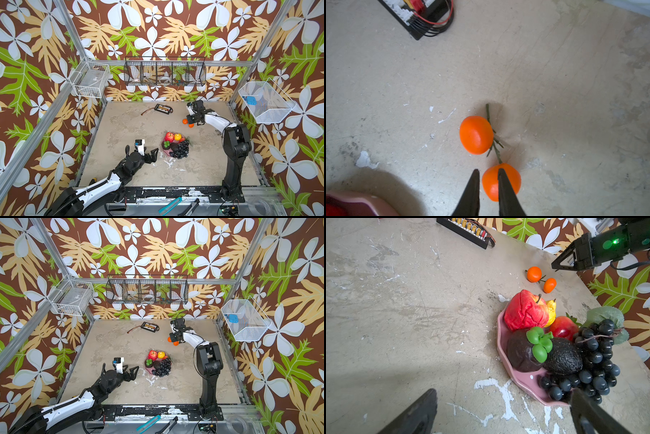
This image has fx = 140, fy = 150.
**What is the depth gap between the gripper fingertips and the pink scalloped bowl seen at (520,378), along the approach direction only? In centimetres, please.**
Estimated 8.7 centimetres.

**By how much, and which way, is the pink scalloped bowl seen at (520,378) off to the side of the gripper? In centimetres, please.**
Roughly 2.6 centimetres right for the pink scalloped bowl seen at (520,378).

